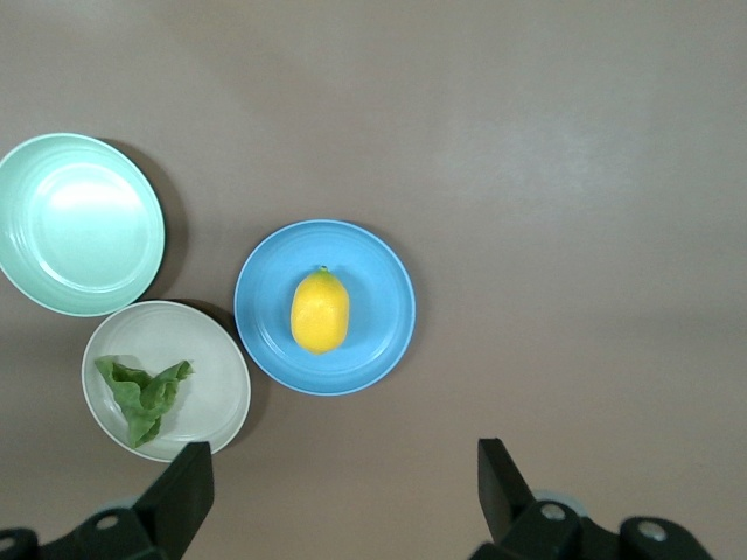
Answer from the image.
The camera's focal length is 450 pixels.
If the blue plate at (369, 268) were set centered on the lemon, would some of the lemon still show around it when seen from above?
no
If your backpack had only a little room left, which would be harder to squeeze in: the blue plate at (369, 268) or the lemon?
the blue plate
